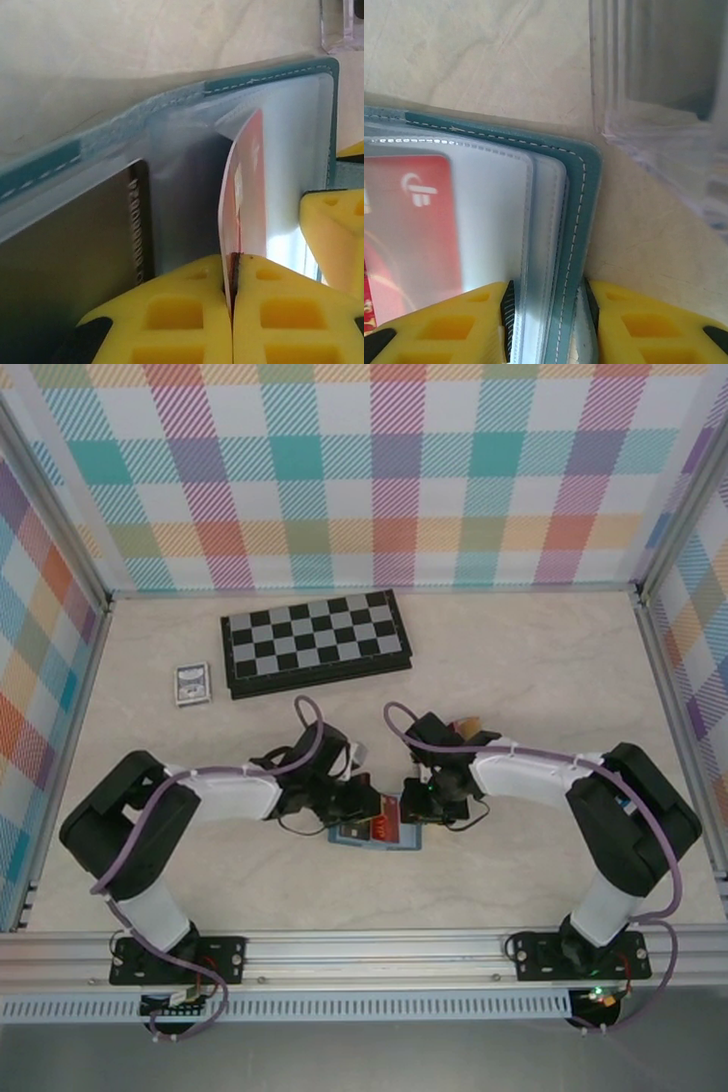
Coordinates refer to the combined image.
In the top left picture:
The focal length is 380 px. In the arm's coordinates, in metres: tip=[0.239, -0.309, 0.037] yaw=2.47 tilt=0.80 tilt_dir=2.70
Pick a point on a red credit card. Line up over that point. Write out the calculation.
Red credit card: pixel (245, 181)
Going straight down, the gripper lands at: (190, 250)
Offset right in the image: about 0.015 m
Offset up in the image: about 0.018 m
Image right, in the arm's axes = (cos(yaw), sin(yaw)) = (cos(2.47), sin(2.47)) = (-0.783, 0.622)
Image up, in the arm's axes = (-sin(yaw), cos(yaw)) = (-0.622, -0.783)
Move = offset right * image right + offset up * image up = 0.015 * (-0.783, 0.622) + 0.018 * (-0.622, -0.783) = (-0.023, -0.005) m
New position = tip + move = (0.239, -0.309) + (-0.023, -0.005) = (0.216, -0.314) m
Length of the move = sqrt((-0.023)^2 + (-0.005)^2) = 0.024 m
Lined up before the move (within 0.02 m)? 0.024 >= 0.02, so no
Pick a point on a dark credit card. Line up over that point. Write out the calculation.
Dark credit card: pixel (42, 258)
Going straight down, the gripper lands at: (190, 250)
Offset right in the image: about -0.038 m
Offset up in the image: about 0.017 m (as if seen from straight overhead; perspective puts the point's pixel below the landing spot)
Image right, in the arm's axes = (cos(yaw), sin(yaw)) = (cos(2.47), sin(2.47)) = (-0.783, 0.622)
Image up, in the arm's axes = (-sin(yaw), cos(yaw)) = (-0.622, -0.783)
Move = offset right * image right + offset up * image up = -0.038 * (-0.783, 0.622) + 0.017 * (-0.622, -0.783) = (0.019, -0.037) m
New position = tip + move = (0.239, -0.309) + (0.019, -0.037) = (0.258, -0.346) m
Length of the move = sqrt(0.019^2 + (-0.037)^2) = 0.042 m
Lined up before the move (within 0.02 m)? 0.042 >= 0.02, so no
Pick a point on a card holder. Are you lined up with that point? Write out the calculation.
Card holder: pixel (264, 81)
Going straight down, the gripper lands at: (190, 250)
Offset right in the image: about 0.029 m
Offset up in the image: about 0.044 m
Image right, in the arm's axes = (cos(yaw), sin(yaw)) = (cos(2.47), sin(2.47)) = (-0.783, 0.622)
Image up, in the arm's axes = (-sin(yaw), cos(yaw)) = (-0.622, -0.783)
Move = offset right * image right + offset up * image up = 0.029 * (-0.783, 0.622) + 0.044 * (-0.622, -0.783) = (-0.050, -0.016) m
New position = tip + move = (0.239, -0.309) + (-0.050, -0.016) = (0.189, -0.325) m
Length of the move = sqrt((-0.050)^2 + (-0.016)^2) = 0.052 m
Lined up (within 0.02 m)? 0.052 >= 0.02, so no
